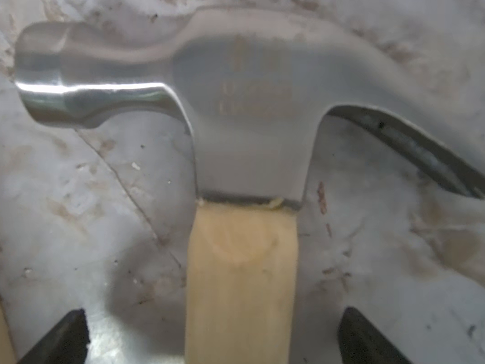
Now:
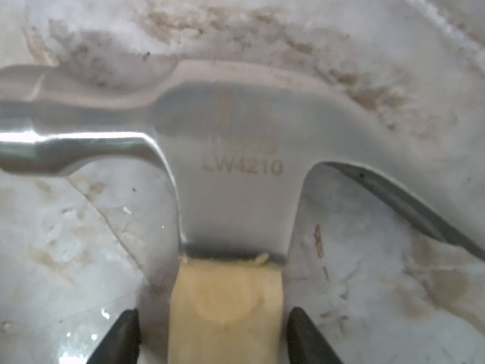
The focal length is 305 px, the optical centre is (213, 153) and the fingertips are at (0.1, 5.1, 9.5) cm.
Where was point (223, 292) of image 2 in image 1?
[238, 234]
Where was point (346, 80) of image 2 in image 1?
[356, 33]
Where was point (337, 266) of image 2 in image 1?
[340, 223]
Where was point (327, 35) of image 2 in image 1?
out of view
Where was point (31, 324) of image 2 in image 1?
[49, 271]
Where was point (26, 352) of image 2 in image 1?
[45, 297]
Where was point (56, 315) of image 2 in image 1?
[71, 263]
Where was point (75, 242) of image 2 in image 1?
[88, 196]
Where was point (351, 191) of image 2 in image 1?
[356, 148]
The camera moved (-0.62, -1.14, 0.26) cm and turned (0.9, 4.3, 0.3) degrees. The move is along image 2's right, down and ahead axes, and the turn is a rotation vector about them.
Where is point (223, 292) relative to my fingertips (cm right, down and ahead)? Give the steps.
Match in image 1: (238, 234)
Lens distortion: small
With the camera's turn undone = (238, 234) rotated by (-0.9, -4.3, -0.3) degrees = (216, 239)
Parallax in y = 239 - 292 = -53 px
Pixels from centre = 239 - 153 = 86 px
Depth = (focal length * move down - pixels from centre * move ahead) / parallax = (305 * (-1.14) - 86 * 0.26) / (-53) = (-347.7 - 22.36) / (-53) = -370.06 / (-53) = 7.0 cm
Right of the camera ~ 0.2 cm
Down from the camera ~ 3.0 cm
From the fingertips = (right, down, depth) - fingertips = (0.2, 3.0, 7.0) - (0.1, 5.1, 9.5) = (0.1, -2.1, -2.5) cm
Would the fingertips close on that exact spot? no
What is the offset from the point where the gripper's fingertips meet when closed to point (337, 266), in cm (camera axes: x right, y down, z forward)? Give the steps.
Match in image 1: (340, 223)
Lens distortion: small, but non-square pixels can throw off triangulation
Estimated depth ~ 9.8 cm
Right of the camera ~ 4.0 cm
Down from the camera ~ 3.4 cm
From the fingertips = (right, down, depth) - fingertips = (4.0, 3.4, 9.8) - (0.1, 5.1, 9.5) = (3.9, -1.7, 0.3) cm
Would the fingertips close on that exact spot? maybe
